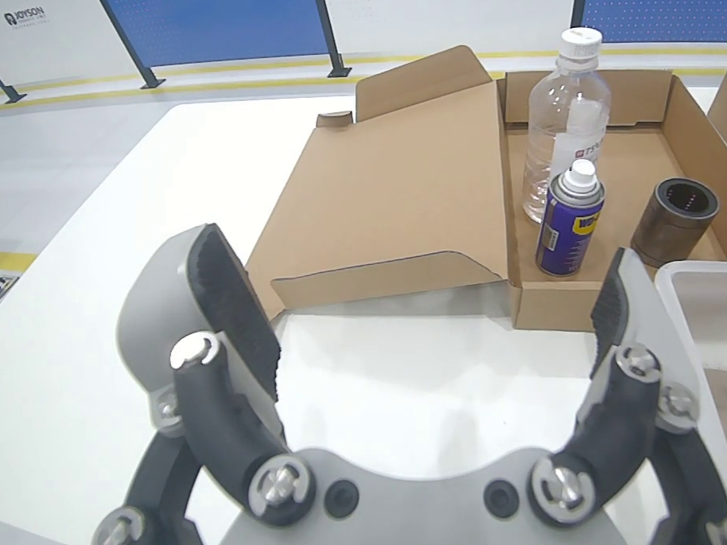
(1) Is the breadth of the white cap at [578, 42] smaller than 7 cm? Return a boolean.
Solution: true
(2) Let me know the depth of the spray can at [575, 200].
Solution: 0.290 m
